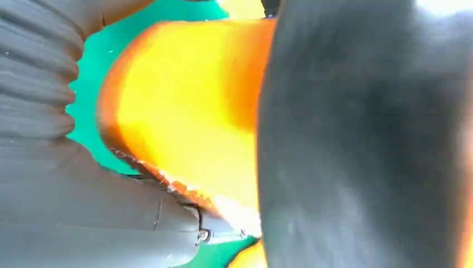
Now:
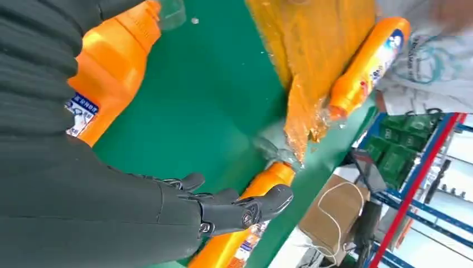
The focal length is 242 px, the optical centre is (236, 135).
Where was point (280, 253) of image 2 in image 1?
out of view
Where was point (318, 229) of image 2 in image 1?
out of view
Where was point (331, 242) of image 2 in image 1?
out of view
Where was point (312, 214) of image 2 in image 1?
out of view
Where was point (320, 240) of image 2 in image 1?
out of view
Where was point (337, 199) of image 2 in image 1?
out of view
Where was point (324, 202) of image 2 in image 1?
out of view
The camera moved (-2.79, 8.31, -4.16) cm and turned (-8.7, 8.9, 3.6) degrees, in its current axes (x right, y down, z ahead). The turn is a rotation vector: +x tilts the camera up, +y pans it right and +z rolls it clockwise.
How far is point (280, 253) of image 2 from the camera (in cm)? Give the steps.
Same point in image 1: out of view, so can't triangulate
Depth by eye ≈ 72.0 cm
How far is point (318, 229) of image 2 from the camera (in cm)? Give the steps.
Same point in image 1: out of view, so can't triangulate
Depth by eye ≈ 72.8 cm
